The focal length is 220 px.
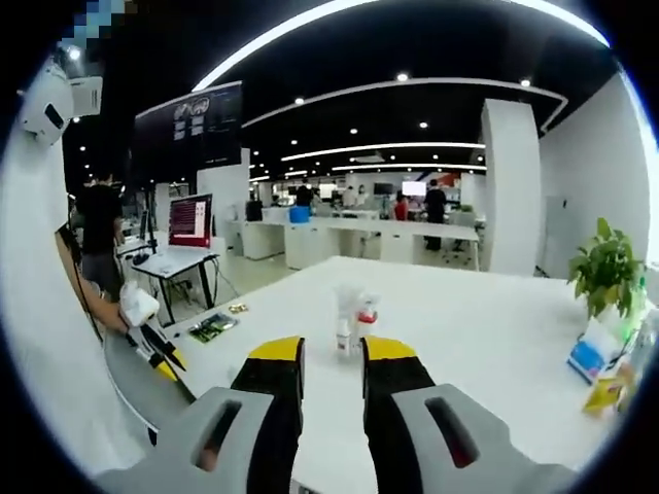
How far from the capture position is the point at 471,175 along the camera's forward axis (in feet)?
15.295

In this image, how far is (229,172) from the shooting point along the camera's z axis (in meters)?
4.325

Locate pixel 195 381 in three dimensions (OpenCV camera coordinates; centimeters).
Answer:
(-31.0, 31.6, 34.8)

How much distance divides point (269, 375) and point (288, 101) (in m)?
3.783

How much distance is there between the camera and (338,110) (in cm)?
351.7

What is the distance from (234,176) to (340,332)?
4.835m

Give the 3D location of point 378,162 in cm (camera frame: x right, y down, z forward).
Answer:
(118.8, -203.4, 514.6)

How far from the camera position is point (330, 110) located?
138.62 inches

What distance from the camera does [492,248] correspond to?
2.240 m

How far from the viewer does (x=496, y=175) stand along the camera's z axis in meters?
2.069

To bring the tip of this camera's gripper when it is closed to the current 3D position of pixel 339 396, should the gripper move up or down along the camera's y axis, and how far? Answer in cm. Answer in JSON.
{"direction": "down", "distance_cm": 25.3}

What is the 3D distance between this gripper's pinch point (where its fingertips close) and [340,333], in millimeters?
353

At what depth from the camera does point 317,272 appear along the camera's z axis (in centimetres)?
116.9

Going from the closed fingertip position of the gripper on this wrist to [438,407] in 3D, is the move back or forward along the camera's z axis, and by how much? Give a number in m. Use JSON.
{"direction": "back", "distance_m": 0.077}

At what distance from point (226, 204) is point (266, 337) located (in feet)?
14.545

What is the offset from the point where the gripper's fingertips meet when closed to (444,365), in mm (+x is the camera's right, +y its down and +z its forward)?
(260, 240, 283)

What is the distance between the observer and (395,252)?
2.524m

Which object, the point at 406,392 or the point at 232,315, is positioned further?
the point at 232,315

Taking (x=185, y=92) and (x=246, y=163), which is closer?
(x=185, y=92)

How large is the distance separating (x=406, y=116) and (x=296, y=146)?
283.6cm

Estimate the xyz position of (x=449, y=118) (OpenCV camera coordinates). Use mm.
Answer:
(2216, -2326, 3161)

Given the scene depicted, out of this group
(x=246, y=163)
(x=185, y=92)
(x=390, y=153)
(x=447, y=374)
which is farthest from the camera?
(x=390, y=153)

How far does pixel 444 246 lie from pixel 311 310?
4.144 metres

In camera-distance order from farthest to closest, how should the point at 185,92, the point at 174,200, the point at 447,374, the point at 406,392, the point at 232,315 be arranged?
the point at 185,92
the point at 174,200
the point at 232,315
the point at 447,374
the point at 406,392

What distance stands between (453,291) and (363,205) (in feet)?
14.100

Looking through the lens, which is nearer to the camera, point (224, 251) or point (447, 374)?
point (447, 374)

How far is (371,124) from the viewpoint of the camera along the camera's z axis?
4.033m
